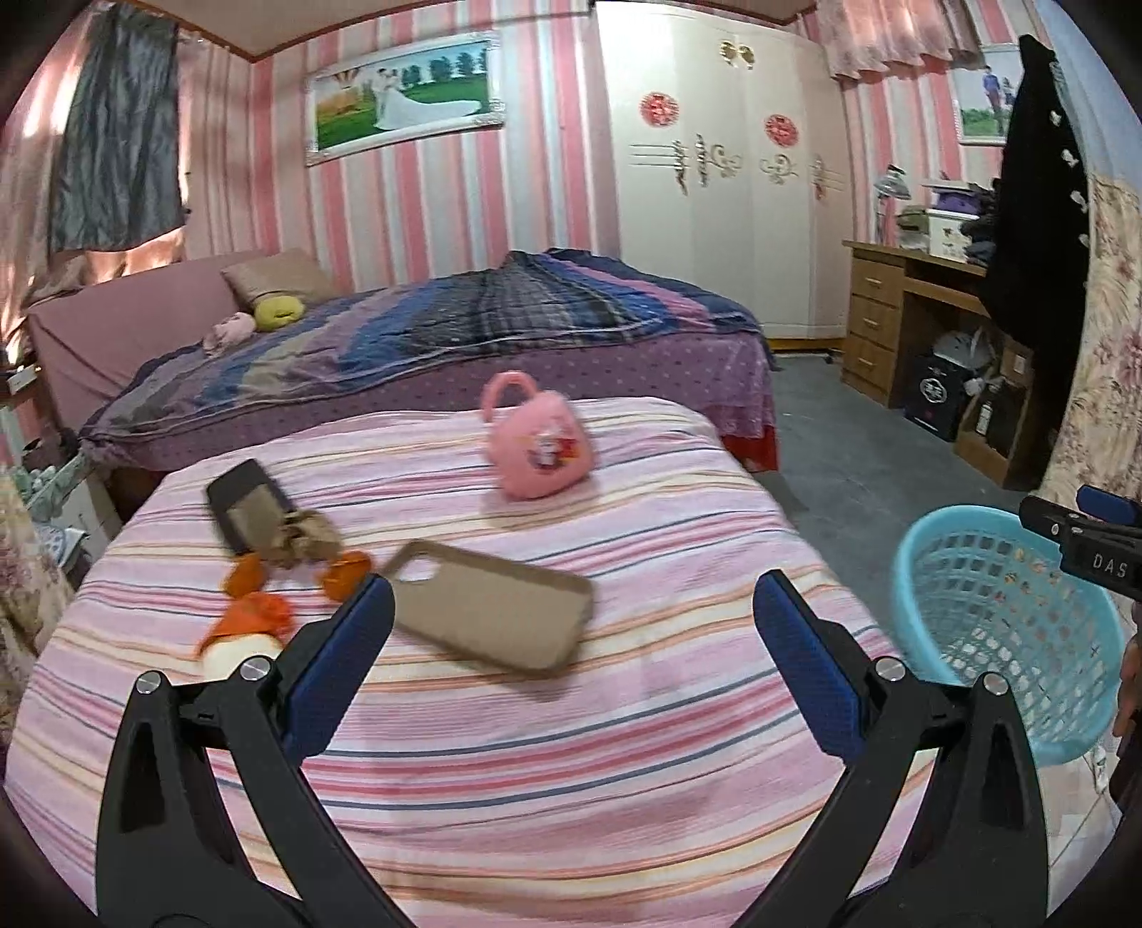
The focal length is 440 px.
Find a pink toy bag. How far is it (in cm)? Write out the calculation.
Location: (537, 446)
Opposite edges: (503, 372), (557, 491)
Span in the image = sqrt((557 - 503)^2 + (491 - 372)^2) = 131 px
Physical span ≈ 10.8 cm
Distance from the camera = focal length * physical span / span in the image = 440 * 10.8 / 131 = 36.3 cm
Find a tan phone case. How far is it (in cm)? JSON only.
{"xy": [521, 617], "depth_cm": 24.8}
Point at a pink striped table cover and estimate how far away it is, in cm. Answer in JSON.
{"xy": [648, 784], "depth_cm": 15.2}
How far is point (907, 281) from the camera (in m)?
1.365
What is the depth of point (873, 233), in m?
1.902
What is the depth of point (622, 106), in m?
1.740
